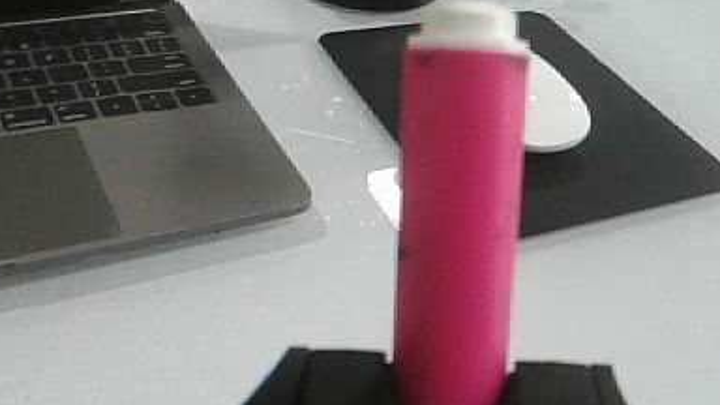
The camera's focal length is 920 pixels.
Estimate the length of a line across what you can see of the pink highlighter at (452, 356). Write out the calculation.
Actual size ≈ 1.3 cm
Edges: (394, 354), (507, 359)
Size in pixels = √((507 - 394)² + (359 - 354)²) = 113 px
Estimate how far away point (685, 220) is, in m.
0.459
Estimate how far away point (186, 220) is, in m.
0.392
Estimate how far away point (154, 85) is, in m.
0.470
